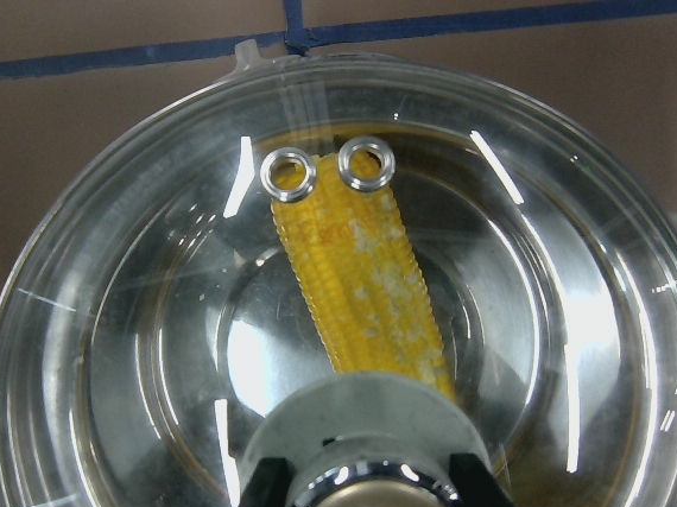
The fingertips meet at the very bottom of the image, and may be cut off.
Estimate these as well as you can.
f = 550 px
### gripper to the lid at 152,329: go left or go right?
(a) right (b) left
b

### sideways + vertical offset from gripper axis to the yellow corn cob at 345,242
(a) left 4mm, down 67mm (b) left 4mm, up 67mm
b

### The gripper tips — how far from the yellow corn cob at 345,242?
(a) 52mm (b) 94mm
b

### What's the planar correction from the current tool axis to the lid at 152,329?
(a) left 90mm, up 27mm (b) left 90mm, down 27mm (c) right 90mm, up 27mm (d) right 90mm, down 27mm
a

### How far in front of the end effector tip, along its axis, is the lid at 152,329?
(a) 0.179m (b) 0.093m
b

